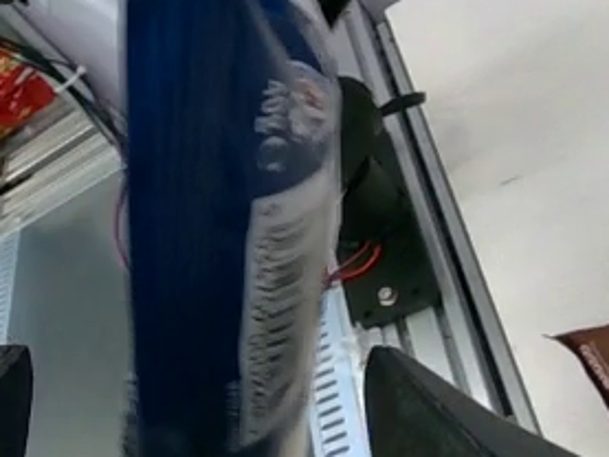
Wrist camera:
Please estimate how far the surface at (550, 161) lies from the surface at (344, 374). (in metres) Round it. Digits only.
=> 0.22
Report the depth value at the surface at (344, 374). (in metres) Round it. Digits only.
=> 0.64
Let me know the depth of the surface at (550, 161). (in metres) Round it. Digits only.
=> 0.66
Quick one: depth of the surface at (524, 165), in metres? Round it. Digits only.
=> 0.67
